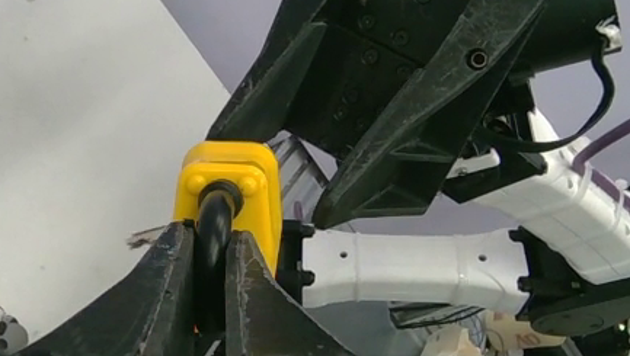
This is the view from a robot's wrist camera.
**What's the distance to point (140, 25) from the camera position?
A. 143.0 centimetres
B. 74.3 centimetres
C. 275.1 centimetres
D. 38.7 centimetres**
B.

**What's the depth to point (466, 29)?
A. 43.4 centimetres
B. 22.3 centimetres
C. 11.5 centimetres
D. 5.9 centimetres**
B.

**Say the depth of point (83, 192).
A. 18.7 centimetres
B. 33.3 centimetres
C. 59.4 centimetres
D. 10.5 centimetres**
C.

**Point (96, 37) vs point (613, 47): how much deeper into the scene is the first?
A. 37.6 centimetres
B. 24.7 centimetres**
A.

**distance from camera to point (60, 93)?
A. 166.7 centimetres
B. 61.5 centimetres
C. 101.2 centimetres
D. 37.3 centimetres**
B.

